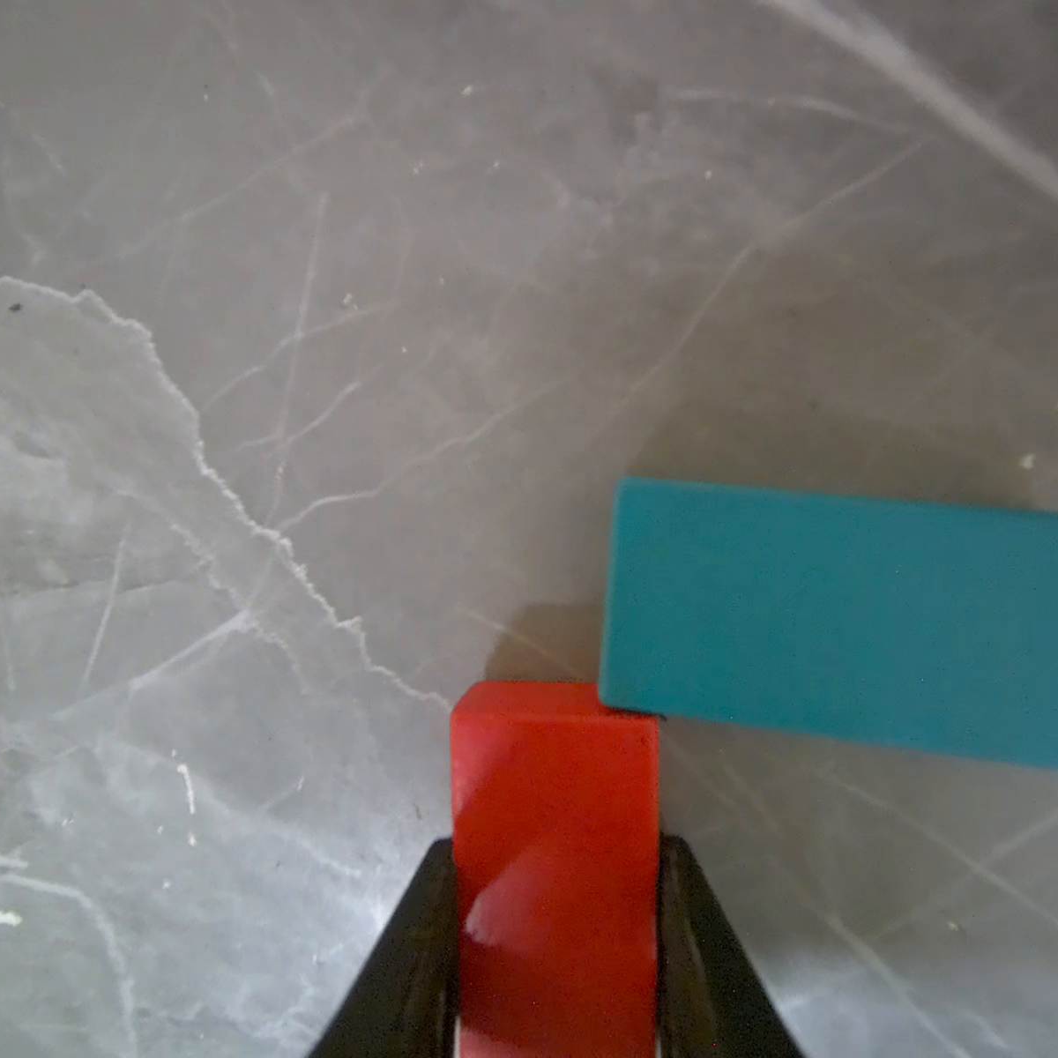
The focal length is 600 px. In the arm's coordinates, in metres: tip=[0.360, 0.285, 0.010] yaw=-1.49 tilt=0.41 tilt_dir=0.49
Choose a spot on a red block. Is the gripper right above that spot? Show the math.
Red block: at (554, 777)
Going straight down, the gripper lands at: (550, 872)
Gap right in the picture: about 0.003 m
Gap up in the picture: about 0.022 m
Picture right, in the arm's axes = (cos(yaw), sin(yaw)) = (cos(-1.49), sin(-1.49)) = (0.081, -0.997)
Picture up, in the arm's axes = (-sin(yaw), cos(yaw)) = (0.997, 0.081)
Move = gap right * picture right + gap up * picture up = 0.003 * (0.081, -0.997) + 0.022 * (0.997, 0.081) = (0.022, -0.001) m
Goal = tip + move = (0.360, 0.285) + (0.022, -0.001) = (0.382, 0.284) m
Distance to move = sqrt(0.022^2 + (-0.001)^2) = 0.022 m
Lined up (within 0.02 m)? 0.022 >= 0.02, so no
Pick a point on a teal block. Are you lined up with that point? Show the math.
Teal block: at (856, 621)
Going straight down, the gripper lands at: (550, 872)
Gap right in the picture: about 0.040 m
Gap up in the picture: about 0.043 m
Picture right, in the arm's axes = (cos(yaw), sin(yaw)) = (cos(-1.49), sin(-1.49)) = (0.081, -0.997)
Picture up, in the arm's axes = (-sin(yaw), cos(yaw)) = (0.997, 0.081)
Move = gap right * picture right + gap up * picture up = 0.040 * (0.081, -0.997) + 0.043 * (0.997, 0.081) = (0.046, -0.036) m
Goal = tip + move = (0.360, 0.285) + (0.046, -0.036) = (0.406, 0.249) m
Distance to move = sqrt(0.046^2 + (-0.036)^2) = 0.058 m
Lined up (within 0.02 m)? 0.058 >= 0.02, so no
